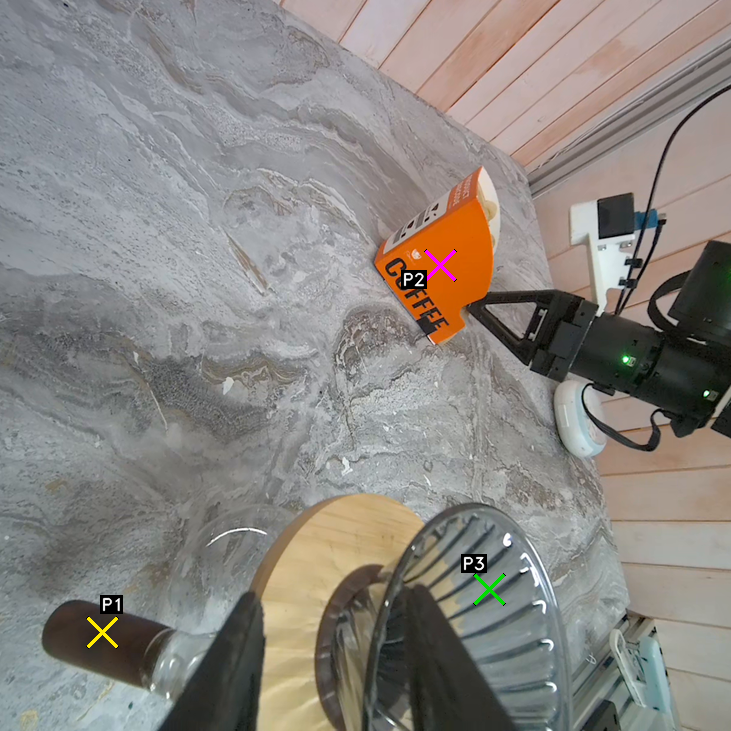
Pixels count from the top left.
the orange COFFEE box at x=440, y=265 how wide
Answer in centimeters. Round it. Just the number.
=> 11
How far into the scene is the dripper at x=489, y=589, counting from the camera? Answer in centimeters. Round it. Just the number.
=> 17
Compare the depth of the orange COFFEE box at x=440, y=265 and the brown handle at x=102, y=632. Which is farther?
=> orange COFFEE box
